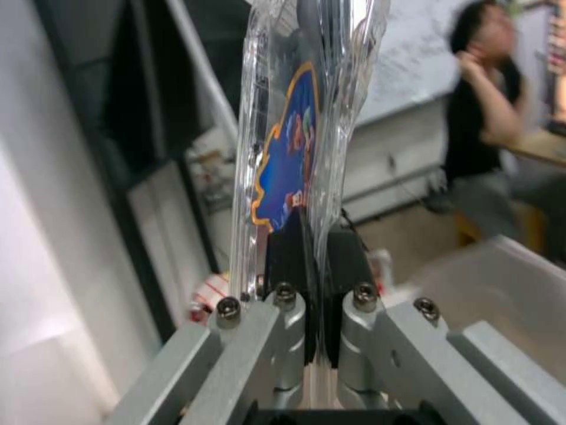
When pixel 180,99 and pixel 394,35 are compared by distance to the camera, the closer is pixel 180,99.
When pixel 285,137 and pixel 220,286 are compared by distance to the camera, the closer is pixel 285,137.
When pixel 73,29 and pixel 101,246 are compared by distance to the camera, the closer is pixel 73,29.
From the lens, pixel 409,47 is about 238.7 centimetres away.
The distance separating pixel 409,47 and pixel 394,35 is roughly 16.2 centimetres.
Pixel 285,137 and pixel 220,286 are 114.8 centimetres apart.
